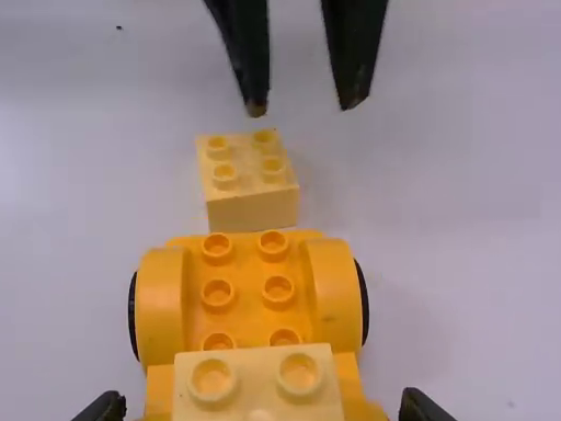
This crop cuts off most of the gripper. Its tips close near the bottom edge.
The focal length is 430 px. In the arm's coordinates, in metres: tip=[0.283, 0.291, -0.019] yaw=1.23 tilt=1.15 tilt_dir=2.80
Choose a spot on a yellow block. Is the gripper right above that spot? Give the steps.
Yellow block: at (272, 287)
Where the gripper would land: (265, 416)
Offset right in the picture ≈ 0.002 m
Offset up in the picture ≈ 0.037 m
Picture right, in the arm's axes = (cos(yaw), sin(yaw)) = (cos(1.23), sin(1.23)) = (0.334, 0.942)
Picture up, in the arm's axes = (-sin(yaw), cos(yaw)) = (-0.942, 0.334)
Move = offset right · picture right + offset up · picture up = 0.002 · (0.334, 0.942) + 0.037 · (-0.942, 0.334) = (-0.034, 0.014) m
Goal = tip + move = (0.283, 0.291) + (-0.034, 0.014) = (0.249, 0.305) m
Length of the move = √((-0.034)² + 0.014²) = 0.037 m
Lined up (within 0.02 m)? 0.037 ≥ 0.02, so no
